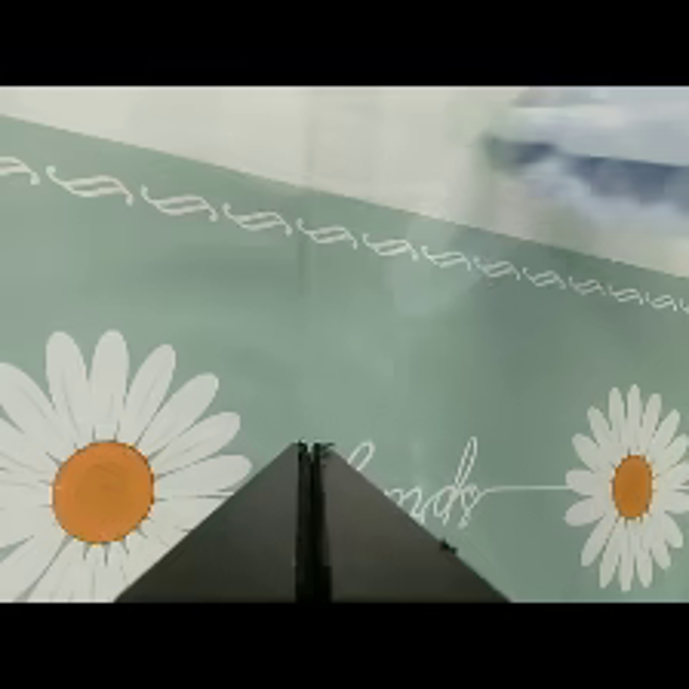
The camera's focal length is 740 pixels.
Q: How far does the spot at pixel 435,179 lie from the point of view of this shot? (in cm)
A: 36.1 centimetres
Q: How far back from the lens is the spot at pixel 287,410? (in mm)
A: 316 millimetres
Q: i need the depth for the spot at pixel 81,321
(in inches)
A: 10.7 inches
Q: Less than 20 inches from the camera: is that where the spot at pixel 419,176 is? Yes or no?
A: yes
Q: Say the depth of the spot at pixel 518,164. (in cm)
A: 39.1 centimetres
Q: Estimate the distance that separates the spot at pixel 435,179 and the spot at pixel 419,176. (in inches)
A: 0.4 inches
